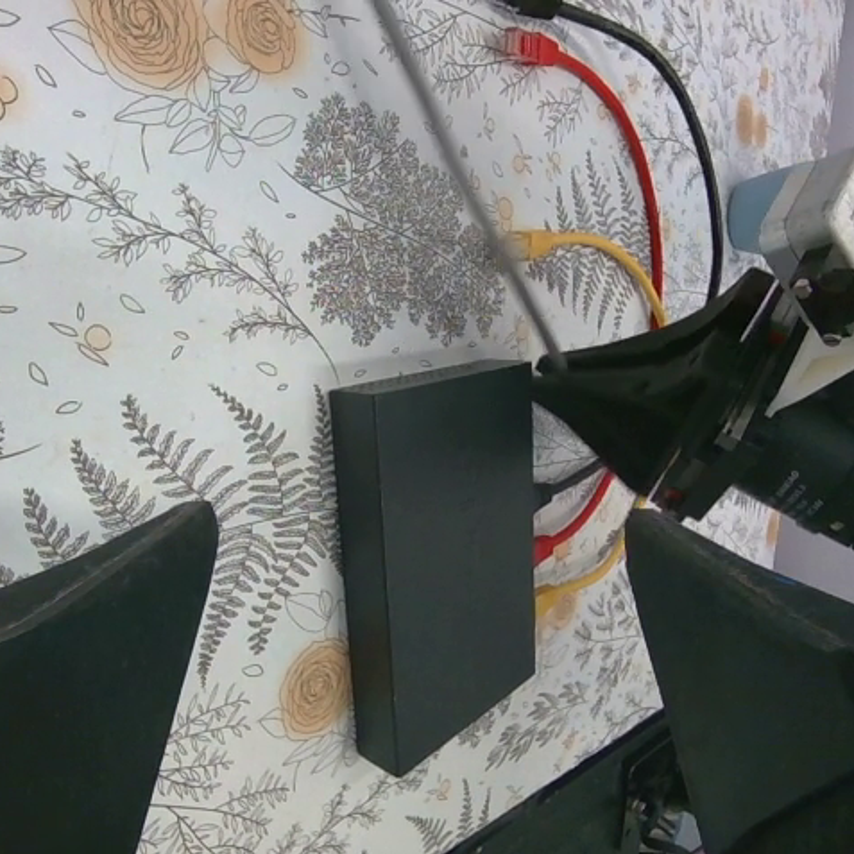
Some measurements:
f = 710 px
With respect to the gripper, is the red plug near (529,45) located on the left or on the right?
Right.

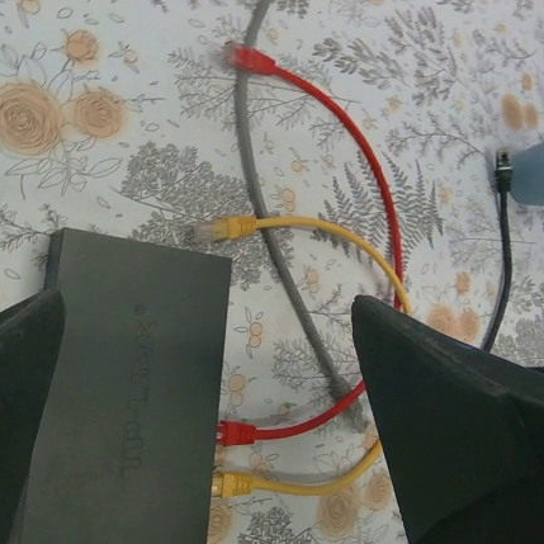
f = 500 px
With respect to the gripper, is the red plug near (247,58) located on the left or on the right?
Right.

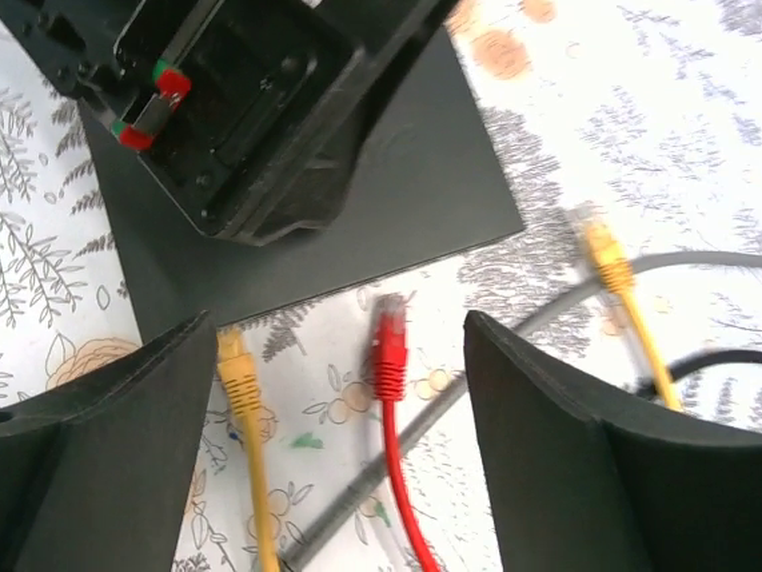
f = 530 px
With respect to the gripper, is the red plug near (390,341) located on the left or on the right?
Right.

